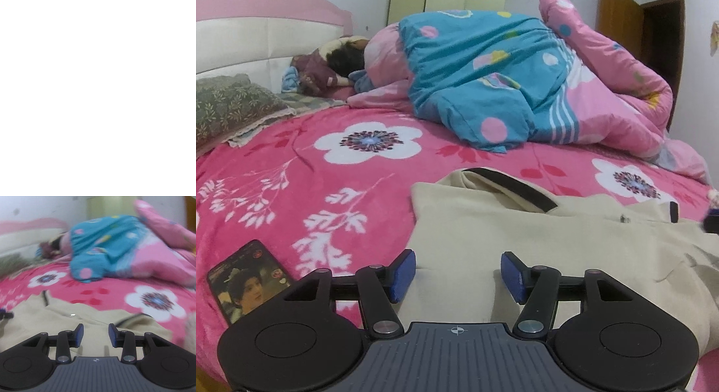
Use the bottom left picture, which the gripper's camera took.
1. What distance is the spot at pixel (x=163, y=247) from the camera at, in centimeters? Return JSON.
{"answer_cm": 58.5}
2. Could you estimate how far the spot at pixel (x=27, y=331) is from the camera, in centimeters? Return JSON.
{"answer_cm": 21.9}
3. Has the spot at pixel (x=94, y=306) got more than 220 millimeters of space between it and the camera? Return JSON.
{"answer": true}
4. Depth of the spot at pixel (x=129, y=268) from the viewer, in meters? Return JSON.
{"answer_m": 0.545}
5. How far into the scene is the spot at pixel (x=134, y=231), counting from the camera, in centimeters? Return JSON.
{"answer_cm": 68.1}
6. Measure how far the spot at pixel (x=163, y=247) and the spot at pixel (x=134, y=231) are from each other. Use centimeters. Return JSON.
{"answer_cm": 23.5}
